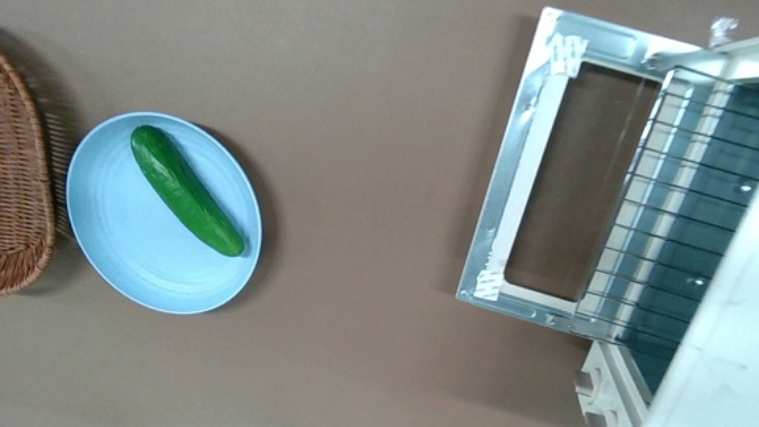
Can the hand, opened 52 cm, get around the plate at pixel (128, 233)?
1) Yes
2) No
1
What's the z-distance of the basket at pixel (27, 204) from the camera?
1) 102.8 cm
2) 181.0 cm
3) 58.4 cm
3
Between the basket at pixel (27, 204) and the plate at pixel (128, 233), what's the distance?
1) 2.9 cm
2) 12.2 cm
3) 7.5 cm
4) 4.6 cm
2
